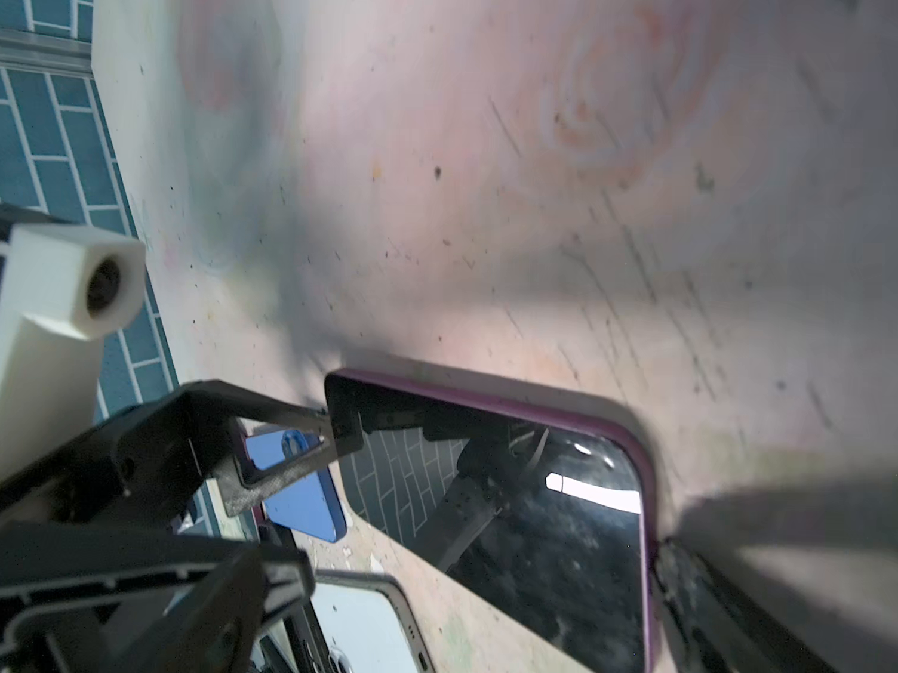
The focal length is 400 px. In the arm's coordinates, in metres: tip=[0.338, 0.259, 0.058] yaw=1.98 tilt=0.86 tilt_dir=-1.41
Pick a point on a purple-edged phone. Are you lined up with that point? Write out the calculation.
Purple-edged phone: at (512, 490)
Where the gripper would land if it went straight down: (538, 494)
Offset right in the image ≈ -0.009 m
Offset up in the image ≈ -0.004 m
Image right, in the arm's axes = (cos(yaw), sin(yaw)) = (cos(1.98), sin(1.98)) = (-0.398, 0.917)
Image up, in the arm's axes = (-sin(yaw), cos(yaw)) = (-0.917, -0.398)
Move = offset right × image right + offset up × image up = -0.009 × (-0.398, 0.917) + (-0.004) × (-0.917, -0.398) = (0.007, -0.007) m
Target = tip + move = (0.338, 0.259) + (0.007, -0.007) = (0.345, 0.252) m
Distance to move = √(0.007² + (-0.007)²) = 0.010 m
Lined up (within 0.02 m)? 0.010 < 0.02, so yes
